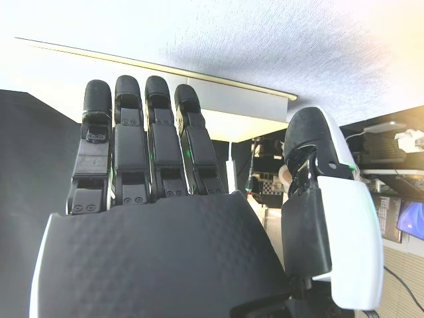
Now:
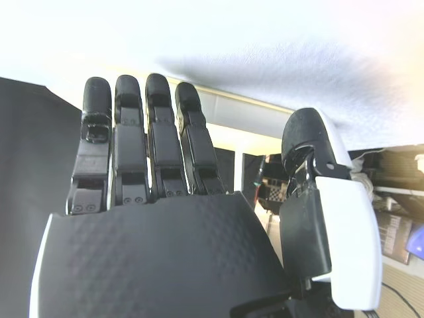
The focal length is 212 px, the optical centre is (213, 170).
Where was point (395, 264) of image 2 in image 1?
[388, 244]
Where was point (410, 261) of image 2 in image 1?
[402, 239]
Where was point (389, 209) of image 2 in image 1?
[379, 191]
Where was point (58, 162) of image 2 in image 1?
[44, 171]
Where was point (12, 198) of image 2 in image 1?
[1, 209]
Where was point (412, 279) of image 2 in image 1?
[406, 256]
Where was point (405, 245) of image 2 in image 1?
[397, 224]
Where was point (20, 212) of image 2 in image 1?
[10, 223]
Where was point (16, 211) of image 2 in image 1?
[6, 222]
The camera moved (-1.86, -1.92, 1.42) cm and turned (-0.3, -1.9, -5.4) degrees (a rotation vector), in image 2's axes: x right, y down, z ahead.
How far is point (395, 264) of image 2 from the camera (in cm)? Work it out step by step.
In image 1: (388, 244)
Lens distortion: too large to triangulate
Estimated depth ~ 149.1 cm
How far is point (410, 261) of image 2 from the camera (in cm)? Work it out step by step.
In image 1: (402, 239)
Lens distortion: too large to triangulate
Estimated depth ~ 139.8 cm
